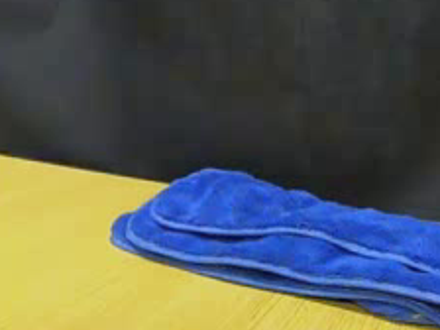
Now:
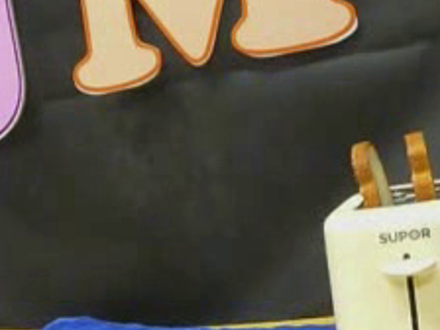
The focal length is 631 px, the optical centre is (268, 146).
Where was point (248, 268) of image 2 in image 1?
[421, 153]
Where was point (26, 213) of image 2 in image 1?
[173, 44]
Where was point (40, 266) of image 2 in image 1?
[176, 106]
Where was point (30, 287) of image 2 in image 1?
[158, 129]
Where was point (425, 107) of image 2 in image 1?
out of view
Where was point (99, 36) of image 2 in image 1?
out of view
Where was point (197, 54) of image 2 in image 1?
out of view
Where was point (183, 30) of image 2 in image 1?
out of view
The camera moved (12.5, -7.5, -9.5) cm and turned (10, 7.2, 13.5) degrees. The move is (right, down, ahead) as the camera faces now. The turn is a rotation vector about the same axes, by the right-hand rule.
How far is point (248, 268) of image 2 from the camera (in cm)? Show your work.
In image 1: (421, 153)
Lens distortion: too large to triangulate
Estimated depth ≈ 83.6 cm
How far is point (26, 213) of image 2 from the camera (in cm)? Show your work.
In image 1: (173, 44)
Lens distortion: too large to triangulate
Estimated depth ≈ 91.9 cm
